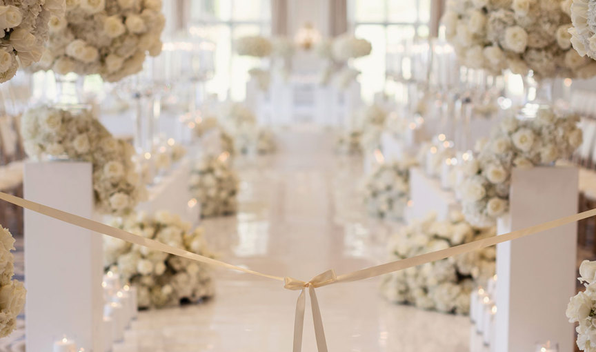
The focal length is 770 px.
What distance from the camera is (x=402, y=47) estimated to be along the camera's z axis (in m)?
9.61

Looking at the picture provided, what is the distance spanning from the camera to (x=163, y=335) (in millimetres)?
4203

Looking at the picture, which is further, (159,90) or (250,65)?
(250,65)

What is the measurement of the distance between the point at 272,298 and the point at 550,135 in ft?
6.91

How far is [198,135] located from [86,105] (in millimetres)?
5385

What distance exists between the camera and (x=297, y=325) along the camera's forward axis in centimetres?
316

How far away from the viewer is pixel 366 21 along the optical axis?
20.0 m

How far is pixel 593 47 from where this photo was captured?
2.28 meters

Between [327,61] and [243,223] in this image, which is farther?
[327,61]

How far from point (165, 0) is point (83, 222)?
5775 mm

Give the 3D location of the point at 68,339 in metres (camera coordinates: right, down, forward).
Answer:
(-1.06, 0.75, 3.56)

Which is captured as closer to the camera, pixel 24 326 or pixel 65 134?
pixel 65 134

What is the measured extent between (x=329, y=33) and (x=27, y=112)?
1637 centimetres

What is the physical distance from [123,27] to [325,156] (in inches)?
377

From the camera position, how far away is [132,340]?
13.5 feet

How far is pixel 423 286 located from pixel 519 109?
1.43 meters

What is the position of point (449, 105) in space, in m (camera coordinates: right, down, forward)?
(1.36, -0.63, 6.92)

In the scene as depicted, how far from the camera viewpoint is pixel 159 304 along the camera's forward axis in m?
4.73

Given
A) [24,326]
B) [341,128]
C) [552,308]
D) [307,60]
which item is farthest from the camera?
[307,60]

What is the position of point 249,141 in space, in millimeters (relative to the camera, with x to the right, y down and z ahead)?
(-816, -585, 12953)

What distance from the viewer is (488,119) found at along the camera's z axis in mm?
9469

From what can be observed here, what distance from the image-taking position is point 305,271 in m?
5.61

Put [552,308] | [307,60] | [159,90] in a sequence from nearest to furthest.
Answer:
1. [552,308]
2. [159,90]
3. [307,60]
